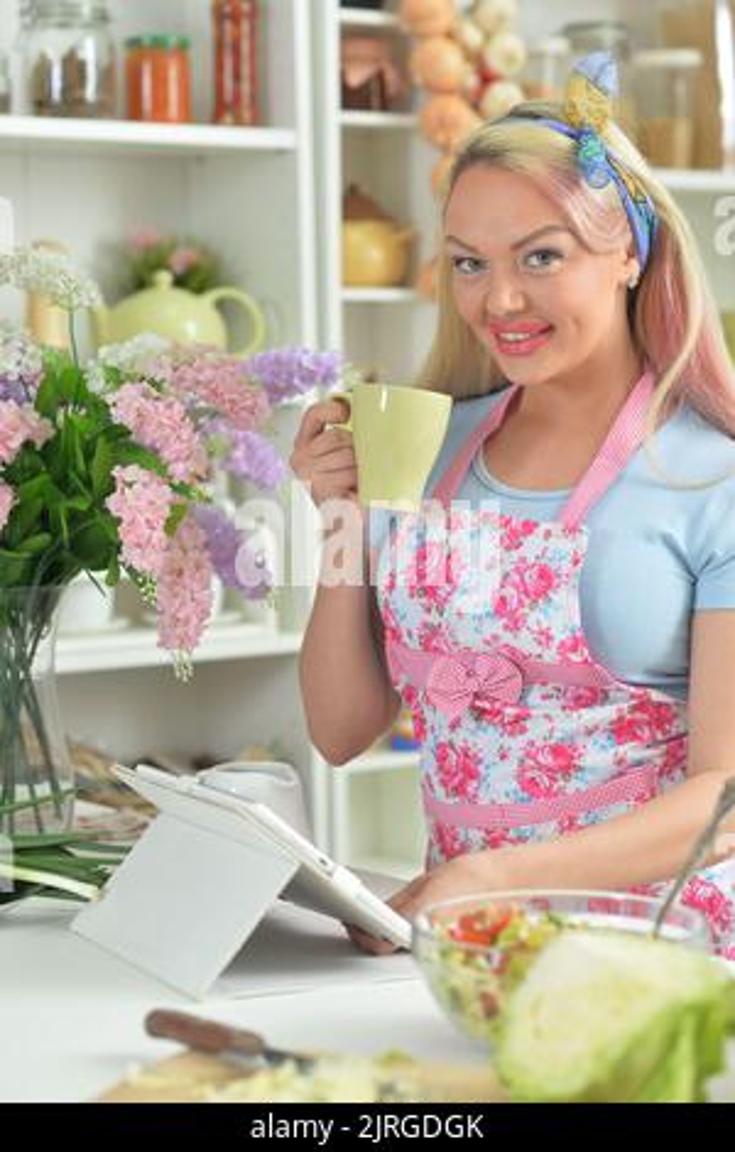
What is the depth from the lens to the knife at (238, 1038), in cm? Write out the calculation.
Edges: (144, 1019), (310, 1066)
Physical size across the view ≈ 10.1 cm
Size in the image = √((310 − 144)² + (1066 − 1019)²) = 173 px
Focal length ≈ 2760 px
Distance = focal length × physical size ÷ size in the image = 2760 × 10.1 ÷ 173 = 161.1 cm
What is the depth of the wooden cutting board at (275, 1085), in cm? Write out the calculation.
Edges: (105, 1090), (501, 1090)
Physical size across the view ≈ 22.9 cm
Size in the image = 501 − 105 = 396 px
Distance = focal length × physical size ÷ size in the image = 2760 × 22.9 ÷ 396 = 159.6 cm
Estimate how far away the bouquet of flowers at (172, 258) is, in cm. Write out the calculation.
Edges: (124, 262), (223, 266)
Physical size across the view ≈ 12.5 cm
Size in the image = √((223 − 124)² + (266 − 262)²) = 99 px
Distance = focal length × physical size ÷ size in the image = 2760 × 12.5 ÷ 99 = 348.5 cm
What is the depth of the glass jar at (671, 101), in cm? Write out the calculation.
Edges: (666, 48), (666, 168)
Physical size across the view ≈ 16.2 cm
Size in the image = 168 − 48 = 120 px
Distance = focal length × physical size ÷ size in the image = 2760 × 16.2 ÷ 120 = 372.6 cm
